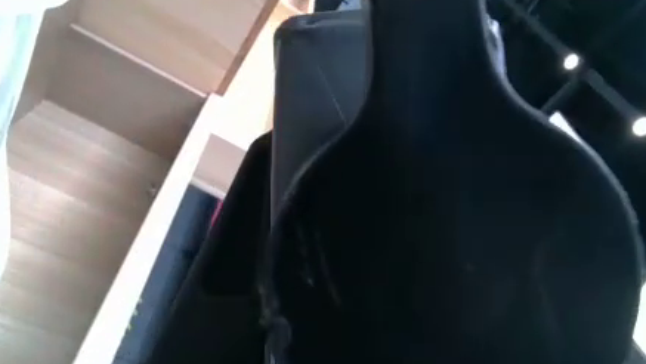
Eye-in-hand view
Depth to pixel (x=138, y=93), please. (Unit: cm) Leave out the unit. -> 75.9
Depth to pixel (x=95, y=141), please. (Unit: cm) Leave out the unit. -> 75.0
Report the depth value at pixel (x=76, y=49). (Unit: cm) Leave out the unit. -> 71.8
